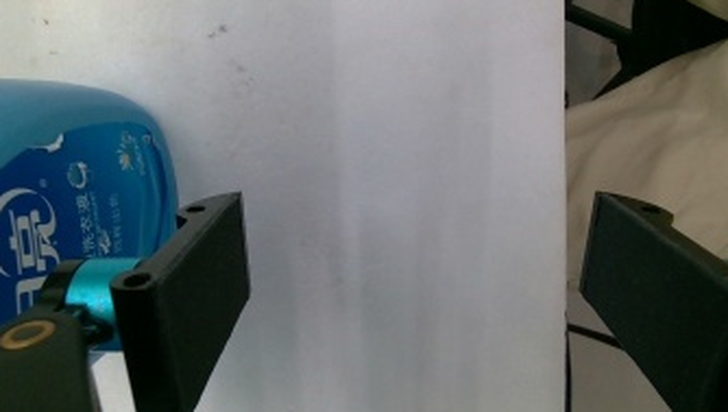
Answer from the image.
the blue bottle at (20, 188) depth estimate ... 4 inches
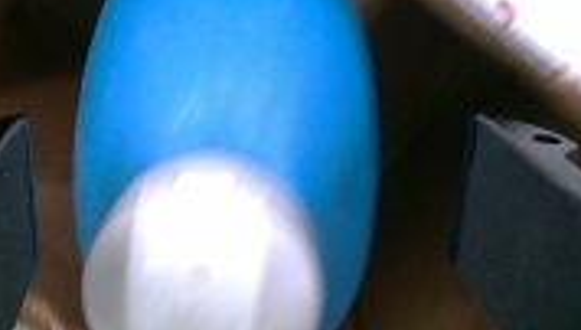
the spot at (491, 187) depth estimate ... 4 inches
